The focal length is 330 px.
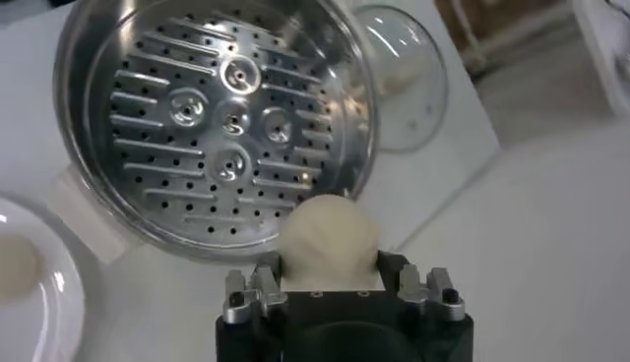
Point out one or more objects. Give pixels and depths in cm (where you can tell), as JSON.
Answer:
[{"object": "cream-white baozi", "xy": [330, 239]}, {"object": "bare perforated tray", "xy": [221, 133], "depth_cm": 36.3}]

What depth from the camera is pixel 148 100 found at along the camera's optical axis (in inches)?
13.16

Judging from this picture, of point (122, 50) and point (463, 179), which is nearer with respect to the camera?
point (122, 50)

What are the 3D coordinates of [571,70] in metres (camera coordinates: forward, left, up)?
(0.983, -0.777, 0.358)

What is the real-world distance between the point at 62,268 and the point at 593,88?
1122 millimetres

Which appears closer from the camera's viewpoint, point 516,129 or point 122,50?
point 122,50

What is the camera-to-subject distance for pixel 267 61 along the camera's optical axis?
38.7 centimetres

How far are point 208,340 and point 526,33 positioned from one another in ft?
4.614

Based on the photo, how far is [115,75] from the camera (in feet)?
1.056

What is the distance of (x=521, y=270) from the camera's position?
424mm

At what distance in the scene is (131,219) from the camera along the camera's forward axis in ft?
0.869

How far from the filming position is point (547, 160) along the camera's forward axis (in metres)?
0.619

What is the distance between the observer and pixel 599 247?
15.29 inches

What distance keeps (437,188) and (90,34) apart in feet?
1.989

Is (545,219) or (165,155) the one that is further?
(545,219)

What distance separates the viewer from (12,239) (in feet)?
1.273

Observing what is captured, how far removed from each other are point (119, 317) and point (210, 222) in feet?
0.715

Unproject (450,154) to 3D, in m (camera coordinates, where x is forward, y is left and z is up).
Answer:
(0.687, -0.281, 0.068)
